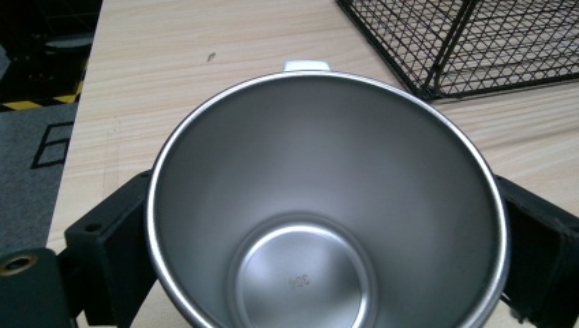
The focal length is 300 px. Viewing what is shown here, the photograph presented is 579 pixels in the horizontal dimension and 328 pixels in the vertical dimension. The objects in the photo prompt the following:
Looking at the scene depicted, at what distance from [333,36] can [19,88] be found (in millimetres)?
1368

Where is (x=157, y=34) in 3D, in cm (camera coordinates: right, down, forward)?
(-14.6, -14.3, 32.6)

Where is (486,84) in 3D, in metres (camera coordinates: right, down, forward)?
(0.191, -0.078, 0.285)

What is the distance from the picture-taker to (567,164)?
0.741 feet

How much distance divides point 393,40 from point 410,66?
0.162 feet

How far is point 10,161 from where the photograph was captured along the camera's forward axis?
0.947 meters

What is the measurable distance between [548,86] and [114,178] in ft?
1.278

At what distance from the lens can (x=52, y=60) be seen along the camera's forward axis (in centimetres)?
125.1

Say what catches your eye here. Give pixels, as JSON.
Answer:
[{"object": "shiny metal cup", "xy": [321, 211]}]

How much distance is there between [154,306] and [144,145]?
0.119 m

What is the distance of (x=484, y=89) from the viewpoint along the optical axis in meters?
0.272

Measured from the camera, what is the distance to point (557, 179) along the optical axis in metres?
0.218

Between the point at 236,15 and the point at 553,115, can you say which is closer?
the point at 553,115

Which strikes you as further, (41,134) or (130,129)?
(41,134)

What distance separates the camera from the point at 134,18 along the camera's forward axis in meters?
0.348

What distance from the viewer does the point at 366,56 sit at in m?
0.311

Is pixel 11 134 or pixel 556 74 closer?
pixel 556 74

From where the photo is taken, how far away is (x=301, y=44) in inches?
12.60
